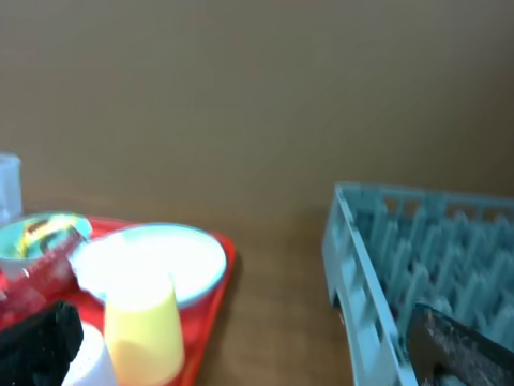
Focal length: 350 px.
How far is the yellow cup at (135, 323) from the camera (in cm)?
29.5
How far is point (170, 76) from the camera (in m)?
0.594
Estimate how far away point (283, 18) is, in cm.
53.5
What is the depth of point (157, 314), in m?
0.287
